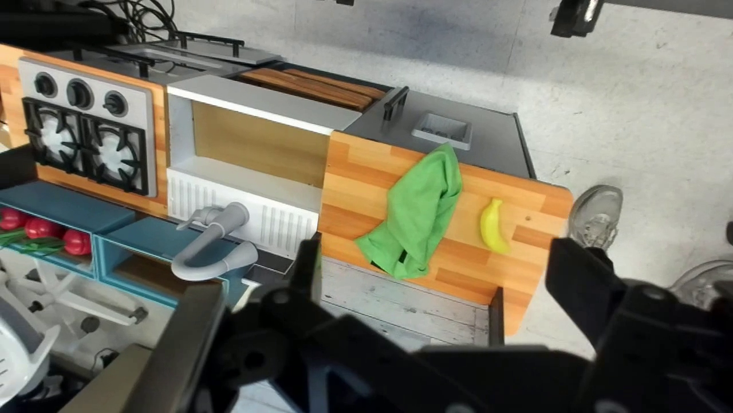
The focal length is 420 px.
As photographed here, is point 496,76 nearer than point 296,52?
Yes

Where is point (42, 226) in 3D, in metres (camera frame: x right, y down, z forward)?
(-0.599, 0.036, 0.777)

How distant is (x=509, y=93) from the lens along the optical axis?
110.4 centimetres

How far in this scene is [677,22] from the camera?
95.3 centimetres

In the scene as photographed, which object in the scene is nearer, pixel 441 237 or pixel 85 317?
pixel 441 237

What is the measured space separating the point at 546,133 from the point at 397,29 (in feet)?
1.59

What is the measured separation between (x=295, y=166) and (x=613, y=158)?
829 millimetres

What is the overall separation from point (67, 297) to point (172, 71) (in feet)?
4.33

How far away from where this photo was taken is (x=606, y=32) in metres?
0.99

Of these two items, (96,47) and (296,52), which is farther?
(296,52)

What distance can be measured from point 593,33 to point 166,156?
3.272 feet

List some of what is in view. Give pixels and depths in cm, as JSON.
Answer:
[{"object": "tap", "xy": [206, 237], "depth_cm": 71.3}]

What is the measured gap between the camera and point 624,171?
1106 millimetres

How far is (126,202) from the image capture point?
0.86m

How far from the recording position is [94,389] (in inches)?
66.73

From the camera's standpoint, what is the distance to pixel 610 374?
80mm

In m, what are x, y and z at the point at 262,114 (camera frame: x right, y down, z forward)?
(-0.180, -0.161, 0.727)

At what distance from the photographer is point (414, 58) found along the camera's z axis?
1134 mm
